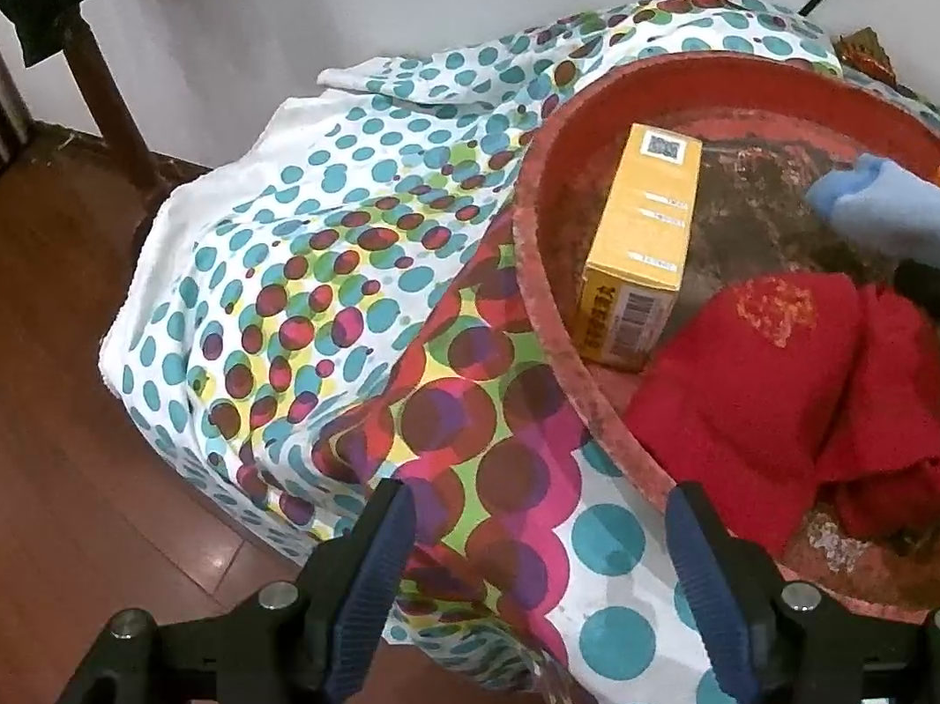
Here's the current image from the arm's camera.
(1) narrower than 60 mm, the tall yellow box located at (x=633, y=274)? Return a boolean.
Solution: true
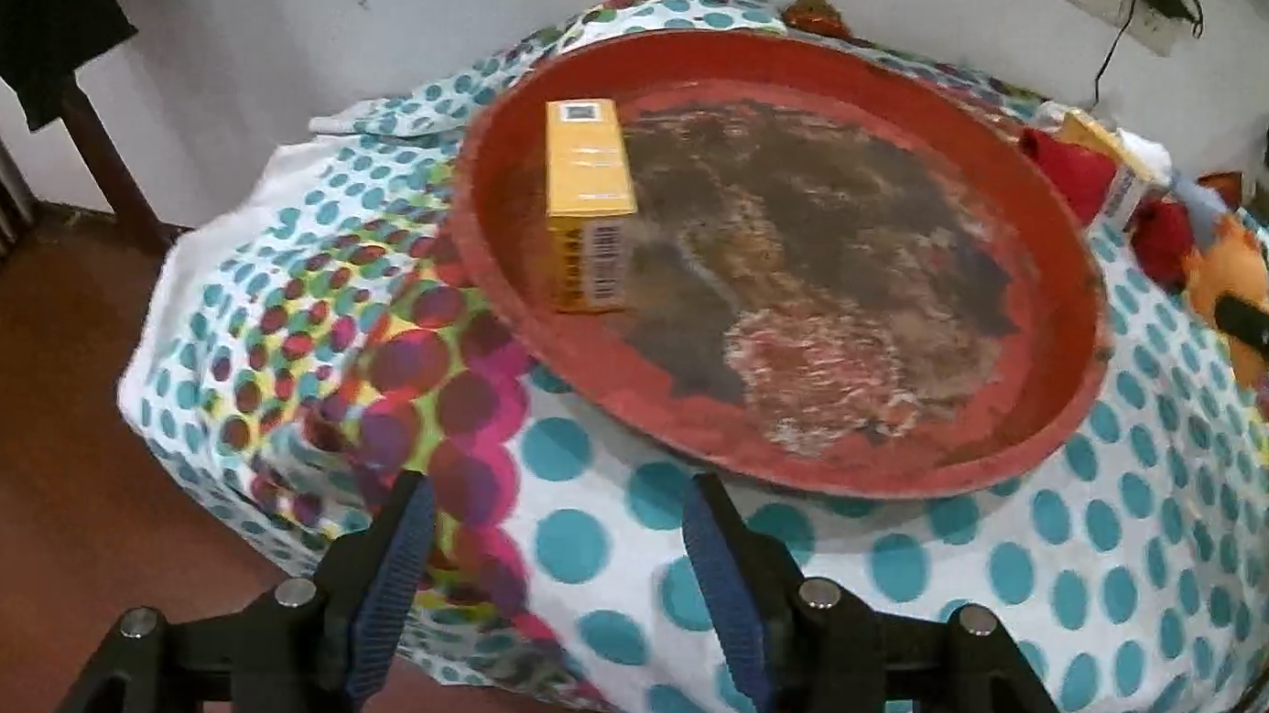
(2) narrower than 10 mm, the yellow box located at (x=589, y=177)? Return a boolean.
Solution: false
